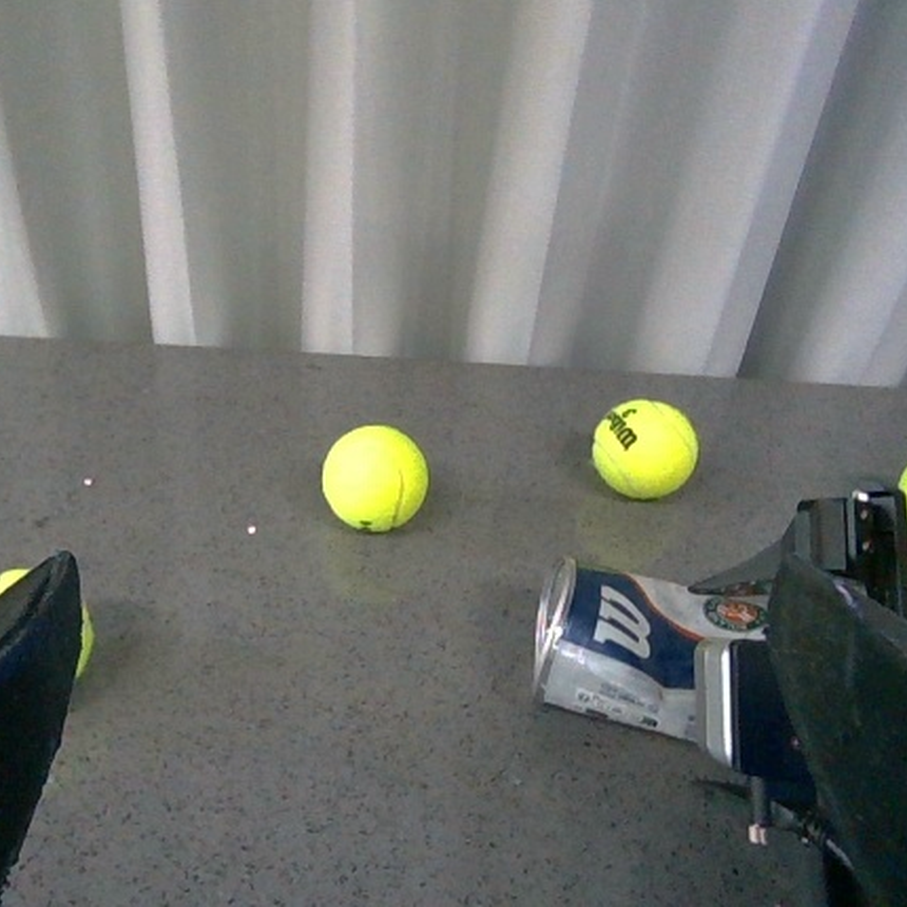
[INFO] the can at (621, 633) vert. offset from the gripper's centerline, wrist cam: Down by 21.2 centimeters.
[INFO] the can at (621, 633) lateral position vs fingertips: Right by 12.1 centimeters.
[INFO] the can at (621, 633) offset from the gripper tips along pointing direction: 20.6 centimeters.
